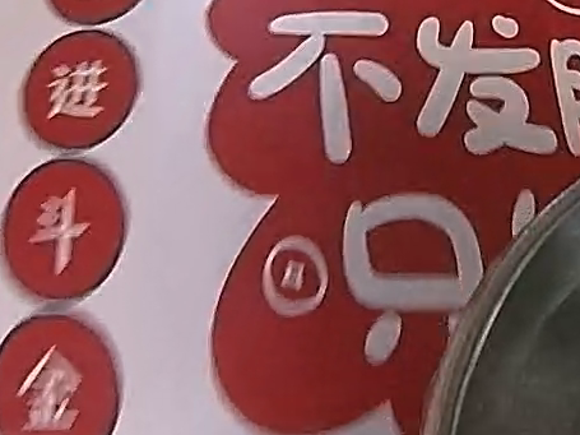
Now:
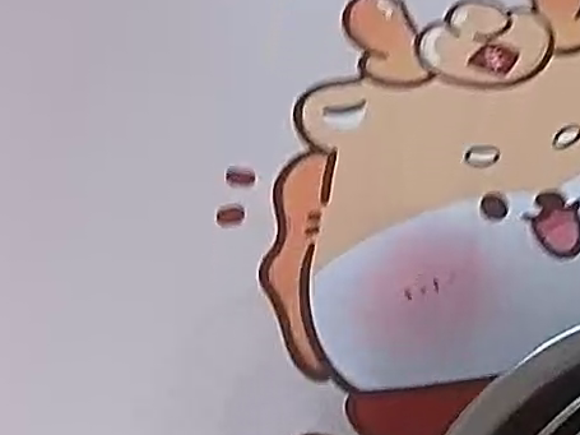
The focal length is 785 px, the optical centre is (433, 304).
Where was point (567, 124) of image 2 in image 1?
out of view
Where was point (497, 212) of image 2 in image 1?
out of view
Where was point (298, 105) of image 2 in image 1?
out of view
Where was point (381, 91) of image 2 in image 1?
out of view
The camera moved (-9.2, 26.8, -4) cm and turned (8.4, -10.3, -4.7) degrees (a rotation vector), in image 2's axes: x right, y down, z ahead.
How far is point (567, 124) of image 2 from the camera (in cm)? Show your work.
In image 1: out of view, so can't triangulate
Depth by eye ≈ 26.8 cm
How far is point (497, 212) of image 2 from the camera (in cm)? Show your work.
In image 1: out of view, so can't triangulate
Depth by eye ≈ 25.0 cm
